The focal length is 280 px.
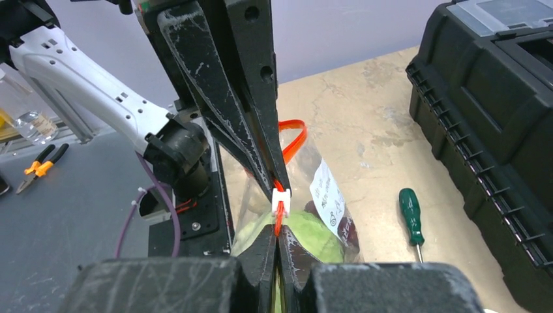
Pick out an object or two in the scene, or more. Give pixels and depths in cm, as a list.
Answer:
- green-handled screwdriver (411, 215): 40.4 cm

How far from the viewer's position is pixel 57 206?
53.7 cm

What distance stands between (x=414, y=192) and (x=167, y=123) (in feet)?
1.251

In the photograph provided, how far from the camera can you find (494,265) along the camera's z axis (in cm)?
36.3

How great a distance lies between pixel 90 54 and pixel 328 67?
21.70 inches

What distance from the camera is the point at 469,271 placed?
0.362 m

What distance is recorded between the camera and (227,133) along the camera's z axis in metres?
0.193

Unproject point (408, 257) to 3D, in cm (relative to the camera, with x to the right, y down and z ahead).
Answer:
(17.5, 13.4, 38.7)

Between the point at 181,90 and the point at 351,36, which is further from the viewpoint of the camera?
the point at 351,36

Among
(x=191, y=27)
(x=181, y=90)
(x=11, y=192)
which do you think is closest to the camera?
(x=191, y=27)

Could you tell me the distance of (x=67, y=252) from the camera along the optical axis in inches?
18.31

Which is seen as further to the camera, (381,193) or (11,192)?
(11,192)

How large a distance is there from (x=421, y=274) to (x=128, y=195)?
1.912ft

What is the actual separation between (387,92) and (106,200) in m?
0.622

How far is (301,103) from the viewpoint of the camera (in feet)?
2.147

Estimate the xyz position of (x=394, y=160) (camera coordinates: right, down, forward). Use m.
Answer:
(0.201, 0.000, 0.503)

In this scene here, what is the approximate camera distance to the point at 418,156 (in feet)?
1.642

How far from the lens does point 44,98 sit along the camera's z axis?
1.914 ft
